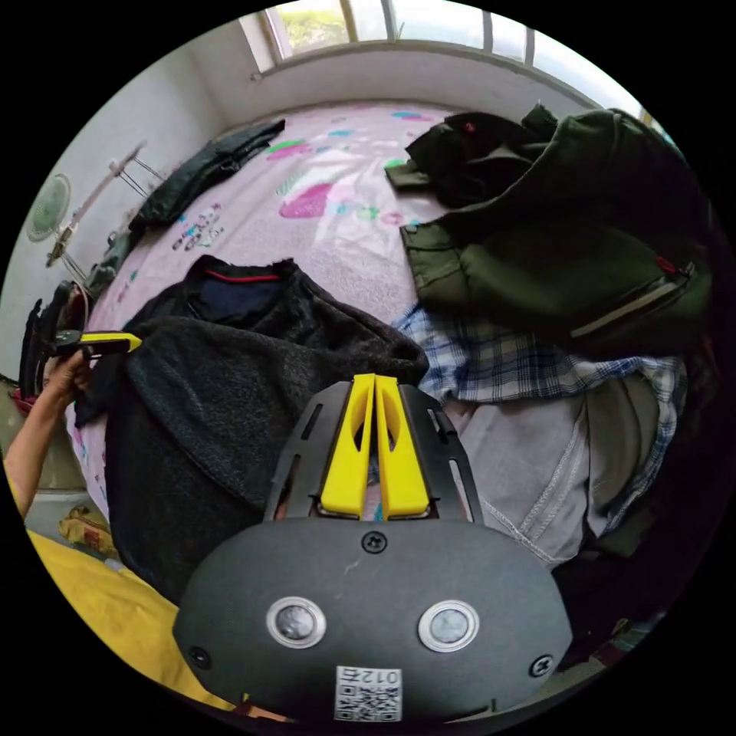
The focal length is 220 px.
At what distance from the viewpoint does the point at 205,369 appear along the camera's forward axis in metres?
0.25

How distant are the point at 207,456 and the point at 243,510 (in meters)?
0.08

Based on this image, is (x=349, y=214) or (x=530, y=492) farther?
(x=349, y=214)

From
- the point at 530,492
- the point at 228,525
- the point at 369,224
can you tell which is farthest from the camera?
the point at 369,224

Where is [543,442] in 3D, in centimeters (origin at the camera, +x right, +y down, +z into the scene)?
(16.4, 6.3, 15.7)

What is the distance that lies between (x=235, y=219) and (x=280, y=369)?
0.42 m

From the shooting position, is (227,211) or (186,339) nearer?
(186,339)

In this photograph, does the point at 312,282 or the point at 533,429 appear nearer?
the point at 533,429

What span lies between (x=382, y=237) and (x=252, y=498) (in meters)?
0.42

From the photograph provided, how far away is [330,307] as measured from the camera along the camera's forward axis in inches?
10.06

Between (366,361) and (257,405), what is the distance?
141 mm

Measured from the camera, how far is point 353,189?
1.145 feet

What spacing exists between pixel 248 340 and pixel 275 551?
10.25 inches

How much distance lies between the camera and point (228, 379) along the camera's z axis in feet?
0.80

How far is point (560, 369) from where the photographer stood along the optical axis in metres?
0.16

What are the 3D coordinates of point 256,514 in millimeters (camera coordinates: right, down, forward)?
(-143, 175, 218)

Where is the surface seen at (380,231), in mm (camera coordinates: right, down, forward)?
(18, -239, 312)

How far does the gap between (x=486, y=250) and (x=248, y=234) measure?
1.381ft

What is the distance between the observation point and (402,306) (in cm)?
27.4

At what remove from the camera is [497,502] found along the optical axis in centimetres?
16.5

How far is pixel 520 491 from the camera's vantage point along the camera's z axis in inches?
6.12

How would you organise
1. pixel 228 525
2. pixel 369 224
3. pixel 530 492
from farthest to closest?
pixel 369 224 → pixel 228 525 → pixel 530 492

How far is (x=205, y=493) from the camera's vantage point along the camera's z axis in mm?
220
